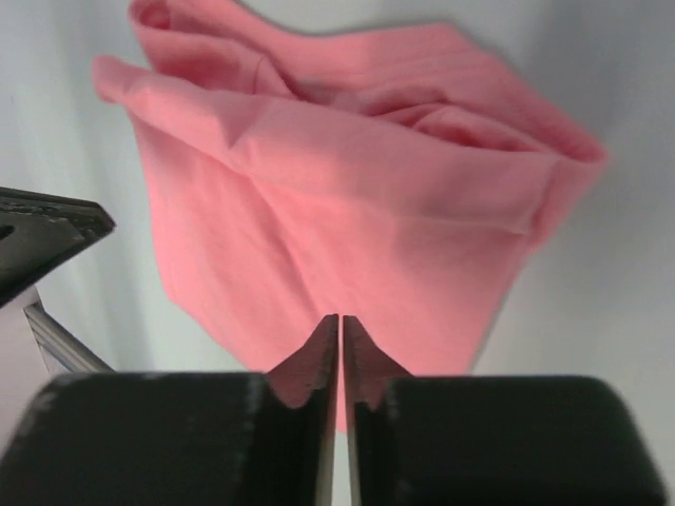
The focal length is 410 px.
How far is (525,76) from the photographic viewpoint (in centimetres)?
14.8

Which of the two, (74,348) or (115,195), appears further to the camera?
(74,348)

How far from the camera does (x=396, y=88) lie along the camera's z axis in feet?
0.556

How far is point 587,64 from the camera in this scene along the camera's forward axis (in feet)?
0.450

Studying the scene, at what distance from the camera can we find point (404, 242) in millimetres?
194

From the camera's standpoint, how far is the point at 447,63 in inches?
6.20

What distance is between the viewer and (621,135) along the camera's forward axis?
0.140 m

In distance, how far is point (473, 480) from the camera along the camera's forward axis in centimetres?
3.2

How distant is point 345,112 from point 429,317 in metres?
0.106

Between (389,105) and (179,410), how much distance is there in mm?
162

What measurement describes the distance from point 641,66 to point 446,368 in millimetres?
153

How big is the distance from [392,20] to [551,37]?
0.060 m

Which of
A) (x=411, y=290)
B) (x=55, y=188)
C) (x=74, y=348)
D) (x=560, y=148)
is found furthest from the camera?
(x=74, y=348)

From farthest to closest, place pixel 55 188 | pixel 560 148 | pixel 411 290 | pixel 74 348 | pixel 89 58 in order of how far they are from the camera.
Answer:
pixel 74 348, pixel 55 188, pixel 89 58, pixel 411 290, pixel 560 148

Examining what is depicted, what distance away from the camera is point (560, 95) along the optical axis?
0.145 m

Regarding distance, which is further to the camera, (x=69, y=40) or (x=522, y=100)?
(x=69, y=40)

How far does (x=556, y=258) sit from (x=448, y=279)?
4.6 cm

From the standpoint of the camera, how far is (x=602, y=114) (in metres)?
0.141

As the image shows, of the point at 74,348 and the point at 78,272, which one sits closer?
the point at 78,272

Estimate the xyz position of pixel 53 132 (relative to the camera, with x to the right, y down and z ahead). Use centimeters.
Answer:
(-25.3, -10.5, 36.4)

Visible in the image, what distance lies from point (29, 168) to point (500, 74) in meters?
0.469

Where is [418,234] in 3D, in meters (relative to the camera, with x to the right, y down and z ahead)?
(0.036, -0.008, 0.187)

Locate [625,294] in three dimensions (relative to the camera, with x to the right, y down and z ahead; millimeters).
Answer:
(114, 18, 162)
